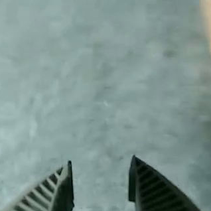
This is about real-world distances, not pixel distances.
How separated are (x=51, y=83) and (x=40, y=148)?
0.211 feet

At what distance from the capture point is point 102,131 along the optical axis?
0.787ft

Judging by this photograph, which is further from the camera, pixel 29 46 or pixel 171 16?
pixel 29 46

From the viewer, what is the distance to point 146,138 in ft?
0.716

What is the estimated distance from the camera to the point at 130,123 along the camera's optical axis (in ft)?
0.753

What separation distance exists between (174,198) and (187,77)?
135mm

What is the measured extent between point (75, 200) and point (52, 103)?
94 mm

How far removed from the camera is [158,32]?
0.245 metres

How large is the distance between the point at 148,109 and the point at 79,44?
10.4cm

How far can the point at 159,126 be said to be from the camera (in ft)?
0.710

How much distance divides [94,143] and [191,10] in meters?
0.128

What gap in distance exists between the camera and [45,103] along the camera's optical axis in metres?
0.284

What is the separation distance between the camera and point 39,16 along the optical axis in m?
0.333

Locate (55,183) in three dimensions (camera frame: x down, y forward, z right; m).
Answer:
(0.029, 0.111, -0.019)

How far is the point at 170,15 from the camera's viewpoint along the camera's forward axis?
24.5 centimetres

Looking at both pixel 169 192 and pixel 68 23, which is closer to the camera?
pixel 169 192

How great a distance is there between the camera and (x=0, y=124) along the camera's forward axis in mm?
307

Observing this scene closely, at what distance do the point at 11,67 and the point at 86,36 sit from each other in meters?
0.097

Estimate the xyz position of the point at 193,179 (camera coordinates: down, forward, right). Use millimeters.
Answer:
(48, 192, 57)

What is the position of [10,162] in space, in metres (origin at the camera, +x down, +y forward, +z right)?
(0.054, 0.282, -0.091)

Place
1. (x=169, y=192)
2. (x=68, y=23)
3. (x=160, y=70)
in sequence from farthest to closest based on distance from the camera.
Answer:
(x=68, y=23) → (x=160, y=70) → (x=169, y=192)

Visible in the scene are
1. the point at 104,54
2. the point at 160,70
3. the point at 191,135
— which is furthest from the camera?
the point at 104,54
